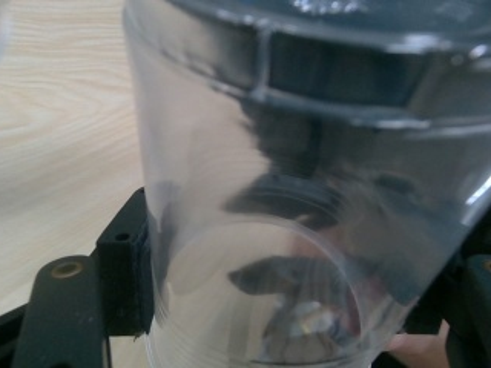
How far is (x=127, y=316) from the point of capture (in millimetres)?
70

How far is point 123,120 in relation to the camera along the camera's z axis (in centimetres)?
27.9

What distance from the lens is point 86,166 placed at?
0.739 feet

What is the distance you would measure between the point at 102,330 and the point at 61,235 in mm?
161

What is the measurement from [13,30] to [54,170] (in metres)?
0.12

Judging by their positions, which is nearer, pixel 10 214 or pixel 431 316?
pixel 431 316

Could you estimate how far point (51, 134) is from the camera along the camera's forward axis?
0.702 ft

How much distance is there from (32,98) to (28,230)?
96 millimetres

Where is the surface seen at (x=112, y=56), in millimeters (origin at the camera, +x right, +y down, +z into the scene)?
(-127, -122, 311)

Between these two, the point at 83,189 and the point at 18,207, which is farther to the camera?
the point at 83,189

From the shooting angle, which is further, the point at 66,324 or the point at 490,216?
the point at 490,216

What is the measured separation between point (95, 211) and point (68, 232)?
0.086 feet

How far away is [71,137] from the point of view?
8.92 inches

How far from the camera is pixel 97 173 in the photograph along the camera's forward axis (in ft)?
0.75

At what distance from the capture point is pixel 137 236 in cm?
7.1

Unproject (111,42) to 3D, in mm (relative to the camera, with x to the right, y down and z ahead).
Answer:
(-132, -140, 321)

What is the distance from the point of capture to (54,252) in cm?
17.9
